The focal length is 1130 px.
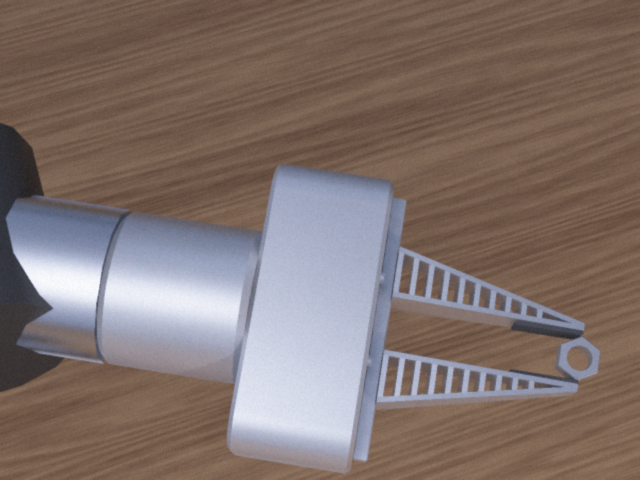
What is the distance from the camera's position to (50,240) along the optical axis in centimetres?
44.9

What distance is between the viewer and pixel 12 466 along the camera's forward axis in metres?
0.77

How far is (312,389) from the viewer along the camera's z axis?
0.44 m

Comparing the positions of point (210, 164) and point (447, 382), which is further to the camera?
point (210, 164)

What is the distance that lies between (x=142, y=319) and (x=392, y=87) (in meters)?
0.52

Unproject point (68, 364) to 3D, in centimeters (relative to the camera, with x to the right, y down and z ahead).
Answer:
(-17.8, 8.8, 80.3)

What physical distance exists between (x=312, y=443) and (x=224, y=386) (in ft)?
1.21

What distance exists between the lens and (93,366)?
802 millimetres

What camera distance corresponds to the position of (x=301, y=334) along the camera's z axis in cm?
44.3

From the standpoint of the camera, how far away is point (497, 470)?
0.77 m

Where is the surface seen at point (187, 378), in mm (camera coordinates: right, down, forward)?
(-93, 97, 798)

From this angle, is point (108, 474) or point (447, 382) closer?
point (447, 382)

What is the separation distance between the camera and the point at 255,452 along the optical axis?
0.44m

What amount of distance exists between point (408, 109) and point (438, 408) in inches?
9.93

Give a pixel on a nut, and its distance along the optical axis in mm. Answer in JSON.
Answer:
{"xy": [587, 349], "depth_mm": 463}

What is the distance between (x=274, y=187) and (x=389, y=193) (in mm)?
47

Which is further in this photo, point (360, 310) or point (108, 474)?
point (108, 474)

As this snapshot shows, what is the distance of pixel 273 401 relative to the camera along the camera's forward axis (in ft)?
1.43
